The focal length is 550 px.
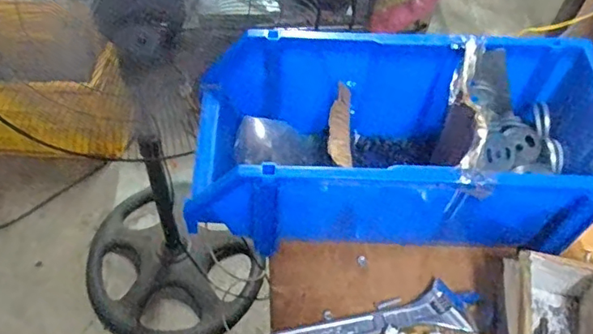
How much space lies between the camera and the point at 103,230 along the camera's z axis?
1530 millimetres

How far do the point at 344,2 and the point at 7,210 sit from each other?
4.068 ft

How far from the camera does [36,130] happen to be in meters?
1.73

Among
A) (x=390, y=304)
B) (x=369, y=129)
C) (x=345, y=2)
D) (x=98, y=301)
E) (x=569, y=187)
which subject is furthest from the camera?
(x=345, y=2)

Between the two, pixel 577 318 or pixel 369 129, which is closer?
pixel 577 318

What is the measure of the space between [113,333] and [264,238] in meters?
0.97

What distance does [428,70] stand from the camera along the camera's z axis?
0.66 metres

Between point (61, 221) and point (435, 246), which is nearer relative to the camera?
point (435, 246)

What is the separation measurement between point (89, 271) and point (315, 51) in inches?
44.10

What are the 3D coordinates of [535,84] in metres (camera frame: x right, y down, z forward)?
(0.287, -0.099, 0.675)

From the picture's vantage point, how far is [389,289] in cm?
64.8

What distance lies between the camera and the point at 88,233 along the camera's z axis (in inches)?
60.31

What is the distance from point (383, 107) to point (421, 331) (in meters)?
0.28

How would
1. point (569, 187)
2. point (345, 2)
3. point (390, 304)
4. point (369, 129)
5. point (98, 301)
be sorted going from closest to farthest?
point (569, 187)
point (390, 304)
point (369, 129)
point (98, 301)
point (345, 2)

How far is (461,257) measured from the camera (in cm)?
66.3

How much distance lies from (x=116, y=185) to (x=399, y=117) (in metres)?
1.14

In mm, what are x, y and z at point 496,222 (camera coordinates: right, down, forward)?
(222, 62, 623)

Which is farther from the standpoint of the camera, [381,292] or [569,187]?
[381,292]

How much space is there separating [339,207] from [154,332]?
99.4cm

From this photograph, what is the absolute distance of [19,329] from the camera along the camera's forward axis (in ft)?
4.72

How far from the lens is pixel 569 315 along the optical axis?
2.059ft

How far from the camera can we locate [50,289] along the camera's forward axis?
1.47 metres

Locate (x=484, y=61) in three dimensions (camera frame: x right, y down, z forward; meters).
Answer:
(0.217, -0.122, 0.643)
